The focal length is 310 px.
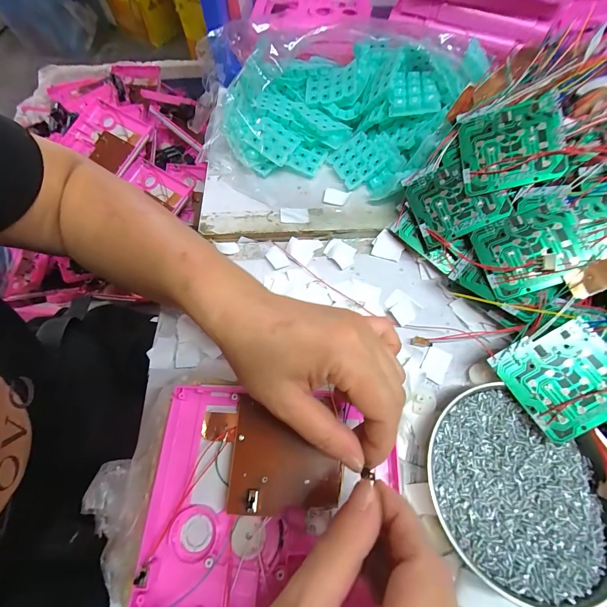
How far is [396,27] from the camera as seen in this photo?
0.381 meters

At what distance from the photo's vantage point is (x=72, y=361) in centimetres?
31.2

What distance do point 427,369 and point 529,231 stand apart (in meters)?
0.142

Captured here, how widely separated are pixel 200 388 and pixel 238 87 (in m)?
0.323

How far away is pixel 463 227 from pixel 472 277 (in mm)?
45

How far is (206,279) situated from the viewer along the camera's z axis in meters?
0.198

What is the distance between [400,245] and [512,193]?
0.102 m

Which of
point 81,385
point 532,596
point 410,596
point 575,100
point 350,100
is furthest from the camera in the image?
point 350,100

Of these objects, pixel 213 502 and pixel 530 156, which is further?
pixel 530 156

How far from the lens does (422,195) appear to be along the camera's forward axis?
294 mm

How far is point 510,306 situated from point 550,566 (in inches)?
7.03

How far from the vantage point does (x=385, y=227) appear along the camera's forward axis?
32.5cm

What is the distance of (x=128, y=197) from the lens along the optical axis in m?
0.249

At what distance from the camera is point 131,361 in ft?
1.097

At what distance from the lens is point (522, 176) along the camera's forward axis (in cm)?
25.7

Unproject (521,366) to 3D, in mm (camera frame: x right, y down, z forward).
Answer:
(170, 49, 242)

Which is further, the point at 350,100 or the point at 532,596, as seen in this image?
the point at 350,100

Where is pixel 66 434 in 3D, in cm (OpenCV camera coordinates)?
(-21.6, 12.0, 28.3)

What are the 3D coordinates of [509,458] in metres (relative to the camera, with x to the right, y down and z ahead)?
(0.157, 0.118, 0.235)

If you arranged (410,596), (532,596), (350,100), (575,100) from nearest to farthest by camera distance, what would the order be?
(410,596)
(532,596)
(575,100)
(350,100)

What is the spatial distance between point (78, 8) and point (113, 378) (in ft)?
7.153

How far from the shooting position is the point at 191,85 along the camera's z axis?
0.866 m

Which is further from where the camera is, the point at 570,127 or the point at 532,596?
the point at 570,127
